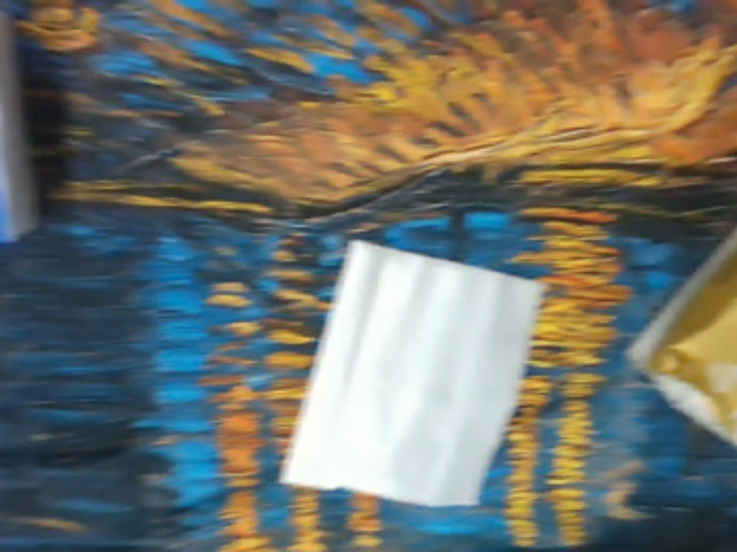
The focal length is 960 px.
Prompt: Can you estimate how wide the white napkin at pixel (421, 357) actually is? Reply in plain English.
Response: A gripper closing on the white napkin at pixel (421, 357) needs an opening of about 4.3 in.

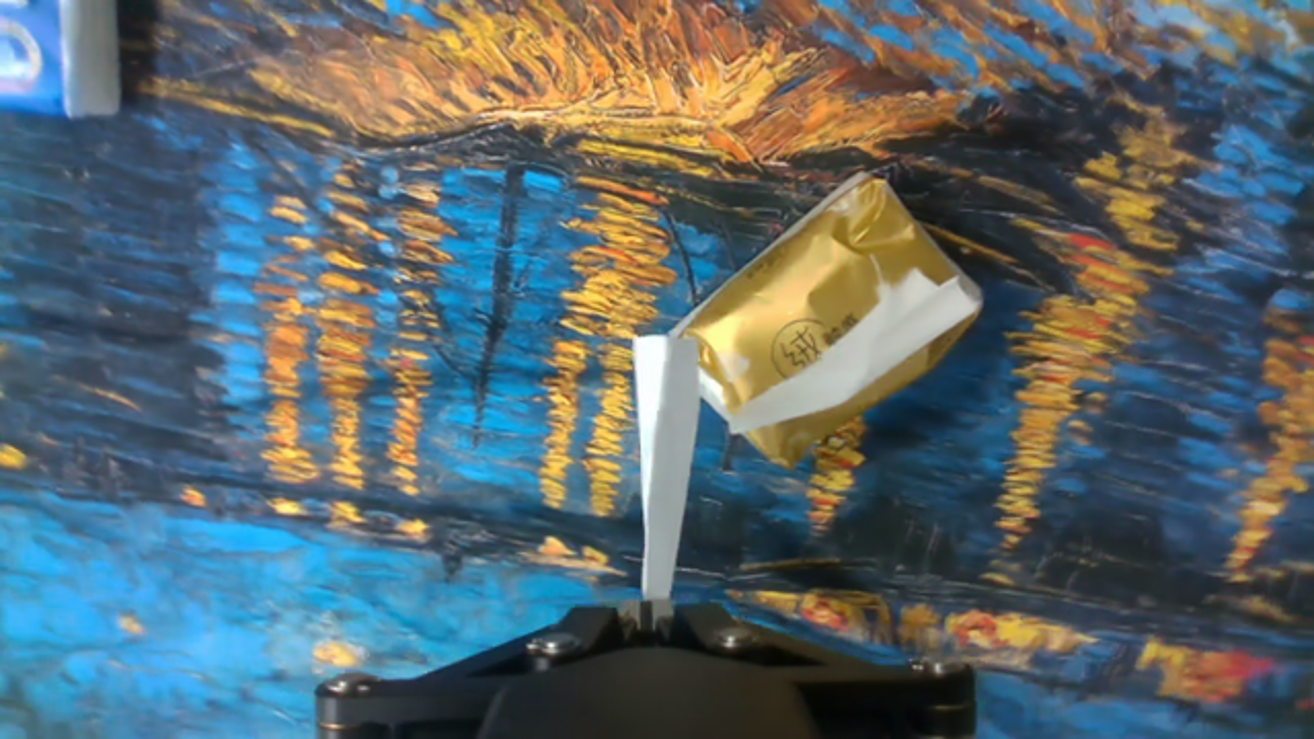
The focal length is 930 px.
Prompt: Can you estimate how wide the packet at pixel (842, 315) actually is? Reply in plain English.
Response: A gripper closing on the packet at pixel (842, 315) needs an opening of about 3.7 in.

